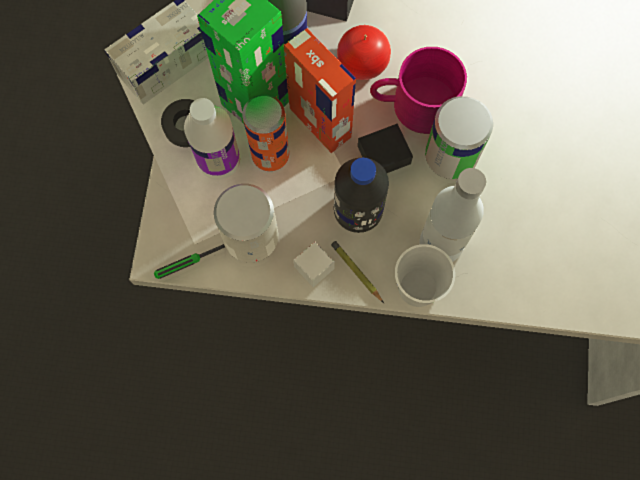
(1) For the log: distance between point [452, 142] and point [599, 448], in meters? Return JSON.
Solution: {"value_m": 0.913}
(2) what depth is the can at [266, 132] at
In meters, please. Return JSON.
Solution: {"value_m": 0.971}
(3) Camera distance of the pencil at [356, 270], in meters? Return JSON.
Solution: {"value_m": 1.046}
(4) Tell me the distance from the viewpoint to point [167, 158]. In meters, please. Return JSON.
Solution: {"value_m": 1.103}
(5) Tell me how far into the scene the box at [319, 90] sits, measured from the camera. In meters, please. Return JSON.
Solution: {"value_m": 0.963}
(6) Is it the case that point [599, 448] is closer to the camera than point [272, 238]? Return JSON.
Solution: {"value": false}
